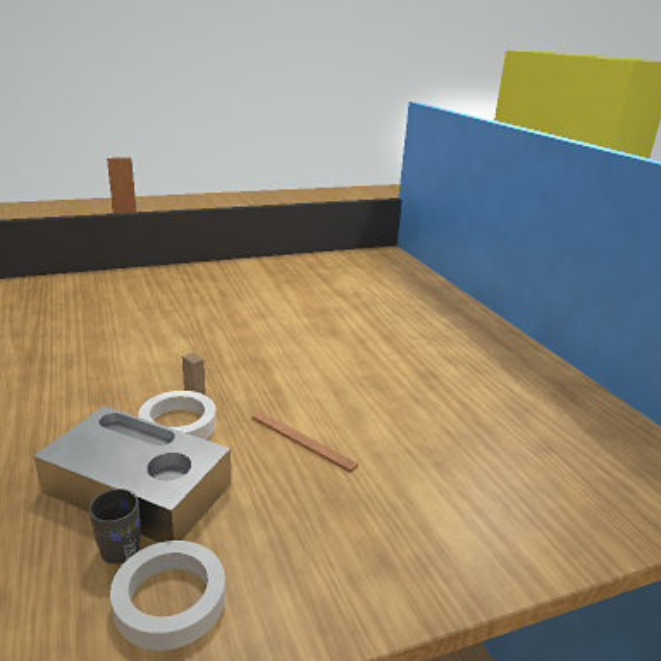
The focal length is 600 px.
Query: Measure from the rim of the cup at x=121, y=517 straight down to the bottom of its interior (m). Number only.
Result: 0.06
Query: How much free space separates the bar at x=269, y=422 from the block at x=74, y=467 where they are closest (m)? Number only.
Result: 0.12
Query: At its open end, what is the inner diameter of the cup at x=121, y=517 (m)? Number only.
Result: 0.04
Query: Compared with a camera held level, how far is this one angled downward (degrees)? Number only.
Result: 27
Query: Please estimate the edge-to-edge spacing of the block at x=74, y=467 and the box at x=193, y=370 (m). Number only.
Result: 0.14
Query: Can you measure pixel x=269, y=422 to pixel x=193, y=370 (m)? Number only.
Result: 0.14
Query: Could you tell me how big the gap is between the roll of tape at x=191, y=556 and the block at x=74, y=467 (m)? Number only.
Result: 0.01
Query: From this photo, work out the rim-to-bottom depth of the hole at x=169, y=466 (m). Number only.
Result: 0.02
